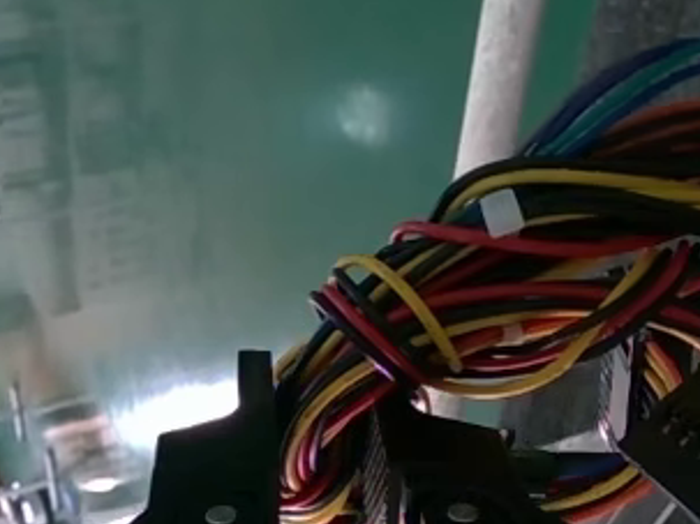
which one closer to camera, the surface at 479,86 or the surface at 412,345? the surface at 412,345
Measure the surface at 447,372 to the surface at 479,86, straight line. Use metres. 0.374 m
Distance from camera: which is greater, the surface at 557,19 or the surface at 447,372? the surface at 557,19
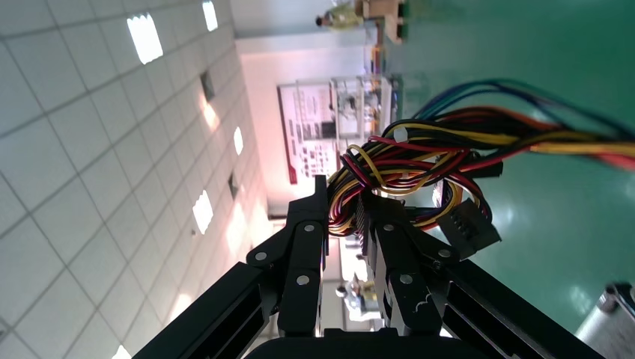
Measure the surface at 616,298 to the surface at 612,330, straight line. Use metres. 0.083 m
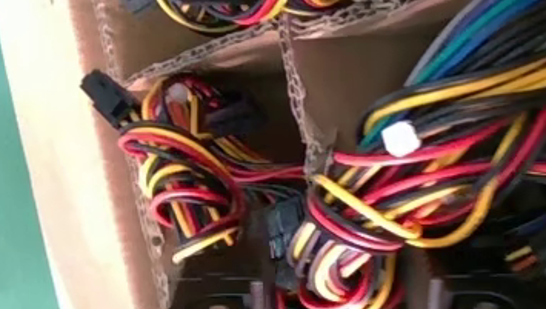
Measure the surface at 376,56 to the surface at 369,80, straight line. Use metres. 0.008 m
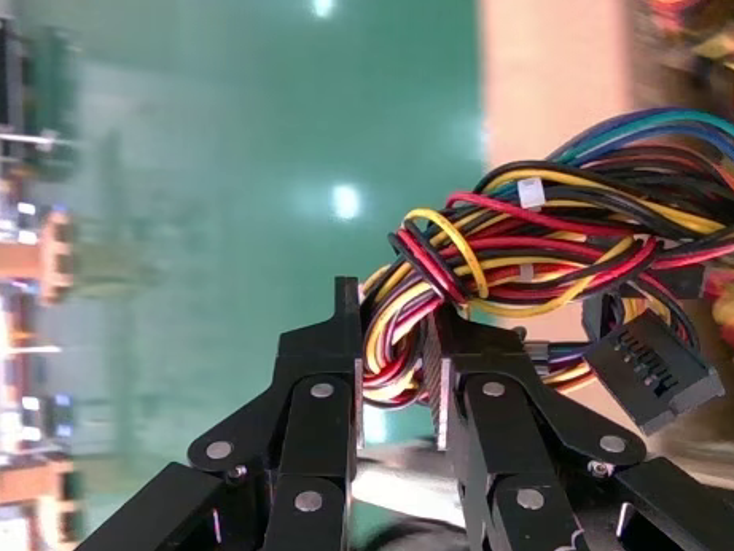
Measure the surface at 593,23 to the surface at 502,160, straight line. Use metres. 0.107 m
